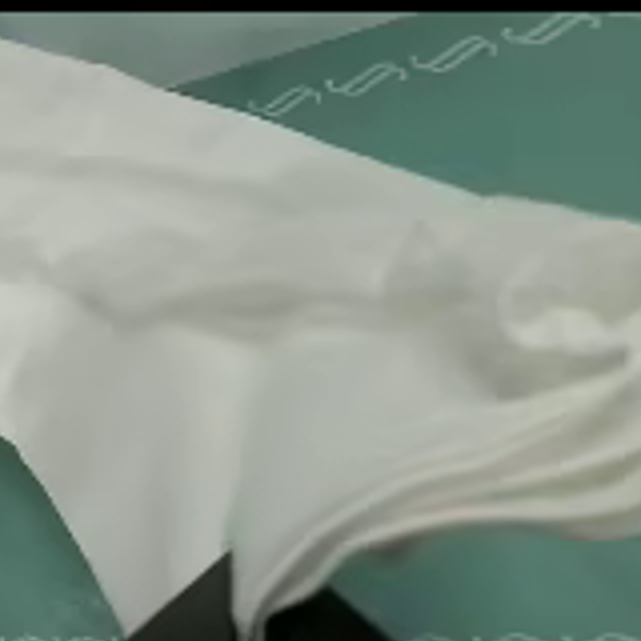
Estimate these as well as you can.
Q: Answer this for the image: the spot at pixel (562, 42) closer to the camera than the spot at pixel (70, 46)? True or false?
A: true
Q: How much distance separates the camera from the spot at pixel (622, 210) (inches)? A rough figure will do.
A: 14 in
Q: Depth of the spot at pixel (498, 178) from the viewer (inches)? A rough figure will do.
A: 14 in
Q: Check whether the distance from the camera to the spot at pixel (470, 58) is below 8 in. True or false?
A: false
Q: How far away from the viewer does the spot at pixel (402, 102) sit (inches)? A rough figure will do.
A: 15 in
